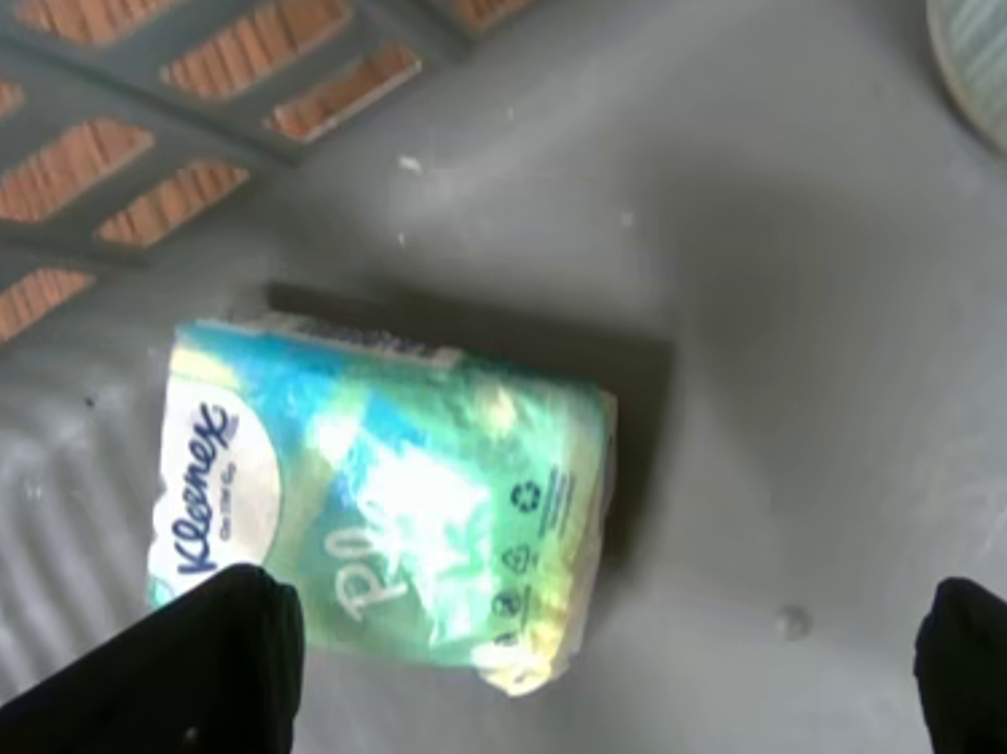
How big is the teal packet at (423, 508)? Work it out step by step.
Real size ~ 7.3 cm
Opposite edges: (162, 448), (599, 549)
Size in pixels = sqrt((599 - 162)**2 + (549 - 448)**2) = 449 px
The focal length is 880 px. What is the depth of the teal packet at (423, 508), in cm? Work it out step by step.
Depth = focal length * real size / size in pixels = 880 * 7.3 / 449 = 14.3 cm
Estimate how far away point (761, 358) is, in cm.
15.6
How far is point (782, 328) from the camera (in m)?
0.155
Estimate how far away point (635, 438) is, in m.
0.161
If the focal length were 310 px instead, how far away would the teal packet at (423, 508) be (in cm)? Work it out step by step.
Depth = focal length * real size / size in pixels = 310 * 7.3 / 449 = 5.0 cm
